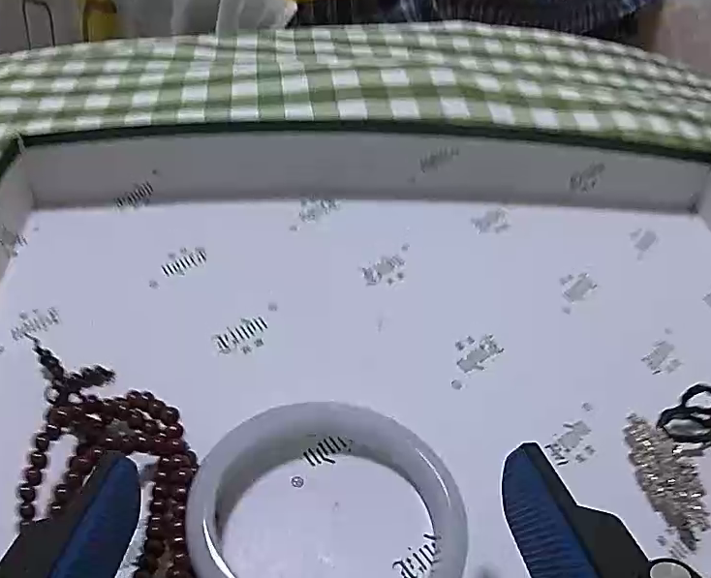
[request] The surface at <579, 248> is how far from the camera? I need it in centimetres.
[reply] 24.0
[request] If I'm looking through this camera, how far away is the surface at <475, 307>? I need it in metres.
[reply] 0.208
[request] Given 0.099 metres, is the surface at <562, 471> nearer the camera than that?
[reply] nope
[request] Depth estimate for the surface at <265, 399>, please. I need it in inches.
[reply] 6.7
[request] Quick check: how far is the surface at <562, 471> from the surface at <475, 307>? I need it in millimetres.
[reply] 69
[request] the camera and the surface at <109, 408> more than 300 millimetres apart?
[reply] nope
